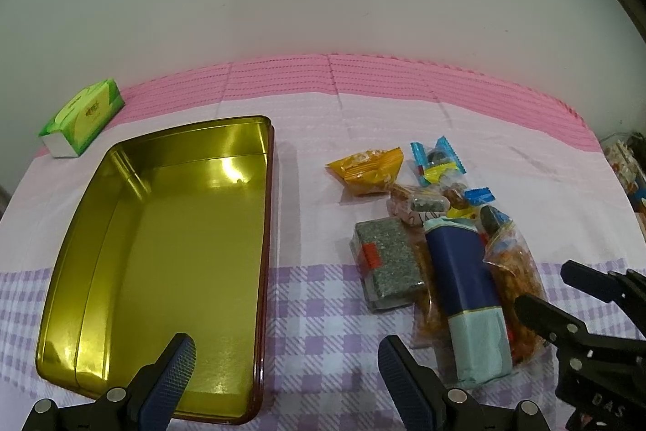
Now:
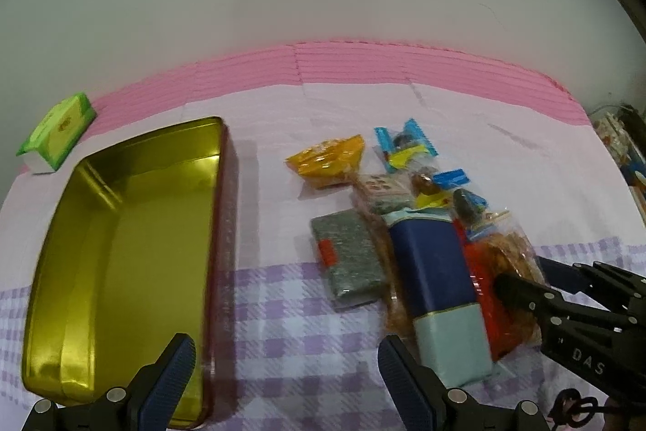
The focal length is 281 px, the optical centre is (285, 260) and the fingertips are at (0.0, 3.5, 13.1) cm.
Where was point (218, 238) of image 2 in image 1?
[269, 234]
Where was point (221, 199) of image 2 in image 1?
[271, 196]
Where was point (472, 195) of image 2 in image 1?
[498, 212]
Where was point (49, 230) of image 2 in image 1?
[76, 214]
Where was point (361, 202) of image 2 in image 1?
[400, 211]
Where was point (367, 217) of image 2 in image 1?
[406, 224]
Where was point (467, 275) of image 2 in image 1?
[492, 282]
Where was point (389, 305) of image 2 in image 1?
[425, 308]
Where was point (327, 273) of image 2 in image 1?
[371, 275]
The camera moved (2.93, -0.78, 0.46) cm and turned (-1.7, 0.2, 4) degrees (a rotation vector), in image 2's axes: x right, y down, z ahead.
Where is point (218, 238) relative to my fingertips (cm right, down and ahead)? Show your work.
In image 1: (269, 234)
Lens distortion: small
Without the rotation = (269, 234) rotated by (1.7, -0.2, -4) degrees = (266, 227)
Shift in x = 266 - 218 = 48 px
Pixels from centre = 266 - 285 = -19 px
Depth = (focal length * move right - pixels from centre * move ahead) / shift = (281 * 2.93 - (-19) * 0.46) / 48 = (823.33 - (-8.74)) / 48 = 832.07 / 48 = 17.3 cm
Right of the camera = (x - centre x) * depth / focal length = (218 - 285) * 17.3 / 281 = -4.1 cm
Down from the camera = (y - centre y) * depth / focal length = (238 - 260) * 17.3 / 281 = -1.4 cm
Offset = (right, down, depth) - fingertips = (-4.1, -1.4, 17.3) - (0.0, 3.5, 13.1) = (-4.1, -4.9, 4.2) cm
If I closed now, would that point be between the fingertips? no
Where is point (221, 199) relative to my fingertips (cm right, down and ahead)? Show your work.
In image 1: (271, 196)
Lens distortion: small
Without the rotation = (271, 196) rotated by (1.7, -0.2, -4) degrees = (265, 188)
Shift in x = 265 - 221 = 44 px
Pixels from centre = 265 - 285 = -20 px
Depth = (focal length * move right - pixels from centre * move ahead) / shift = (281 * 2.93 - (-20) * 0.46) / 44 = (823.33 - (-9.2)) / 44 = 832.53 / 44 = 18.9 cm
Right of the camera ~ -4.4 cm
Down from the camera ~ -4.3 cm
Offset = (right, down, depth) - fingertips = (-4.4, -4.3, 18.9) - (0.0, 3.5, 13.1) = (-4.4, -7.8, 5.8) cm
If I closed now, would that point be between the fingertips? no
